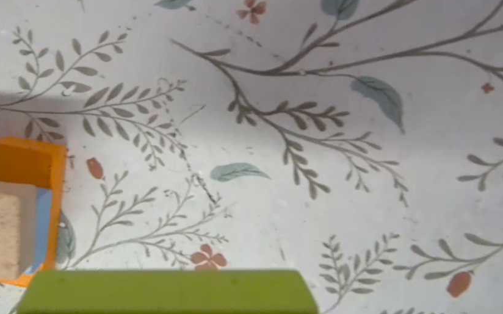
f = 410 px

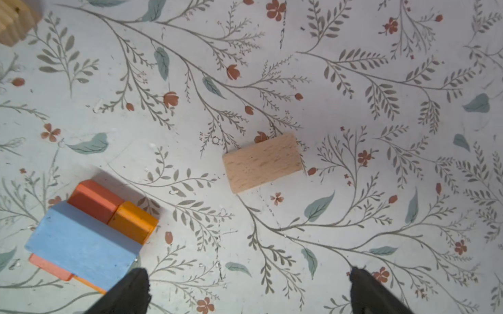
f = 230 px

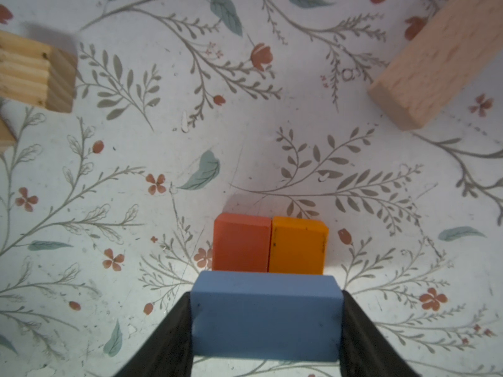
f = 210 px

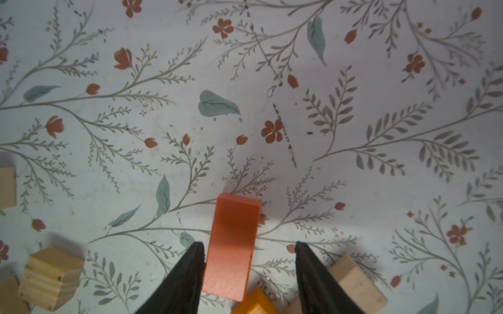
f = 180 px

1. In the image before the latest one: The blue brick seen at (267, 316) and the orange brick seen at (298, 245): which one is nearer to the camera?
the blue brick
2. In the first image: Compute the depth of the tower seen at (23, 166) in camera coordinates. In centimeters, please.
approximately 16 centimetres
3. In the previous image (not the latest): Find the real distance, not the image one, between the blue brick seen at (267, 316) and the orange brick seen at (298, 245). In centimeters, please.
approximately 4 centimetres
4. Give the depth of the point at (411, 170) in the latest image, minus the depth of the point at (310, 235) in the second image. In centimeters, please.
-8 centimetres
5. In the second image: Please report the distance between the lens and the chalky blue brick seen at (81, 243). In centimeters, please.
approximately 14 centimetres
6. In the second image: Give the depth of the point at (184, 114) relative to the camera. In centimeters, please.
approximately 18 centimetres
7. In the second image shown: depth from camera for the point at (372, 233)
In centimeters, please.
approximately 21 centimetres
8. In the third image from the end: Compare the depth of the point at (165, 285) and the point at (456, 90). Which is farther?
the point at (456, 90)
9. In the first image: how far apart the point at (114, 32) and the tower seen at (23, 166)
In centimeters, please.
approximately 7 centimetres
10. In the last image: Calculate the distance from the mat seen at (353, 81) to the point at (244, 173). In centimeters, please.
approximately 10 centimetres
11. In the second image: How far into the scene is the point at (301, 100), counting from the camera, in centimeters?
approximately 20 centimetres
